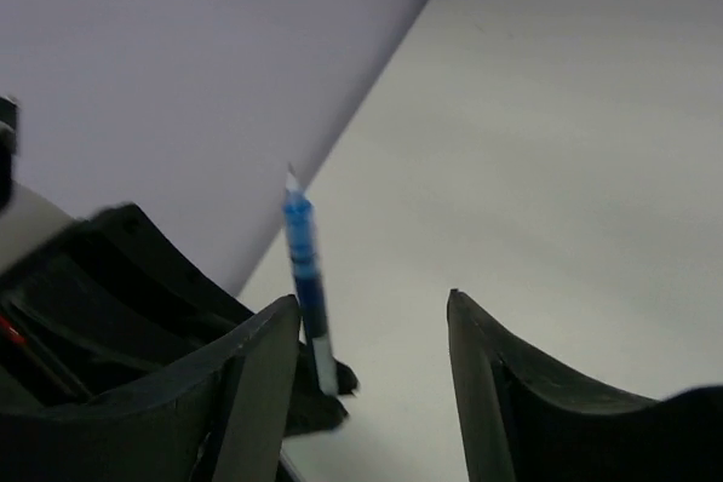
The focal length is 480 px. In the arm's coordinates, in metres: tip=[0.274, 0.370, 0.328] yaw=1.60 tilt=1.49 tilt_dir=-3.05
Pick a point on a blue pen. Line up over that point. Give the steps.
Blue pen: at (297, 208)
Spot straight below the gripper: (620, 452)
Gap right in the picture: about -0.001 m
Gap up in the picture: about 0.016 m
Picture right, in the arm's axes = (cos(yaw), sin(yaw)) = (cos(1.60), sin(1.60)) = (-0.029, 1.000)
Picture up, in the arm's axes = (-sin(yaw), cos(yaw)) = (-1.000, -0.029)
Move = gap right * picture right + gap up * picture up = -0.001 * (-0.029, 1.000) + 0.016 * (-1.000, -0.029) = (-0.016, -0.001) m
New position = tip + move = (0.274, 0.370) + (-0.016, -0.001) = (0.258, 0.369) m
Length of the move = sqrt((-0.016)^2 + (-0.001)^2) = 0.016 m
Lined up before moving (within 0.02 m)? 0.016 < 0.02, so yes
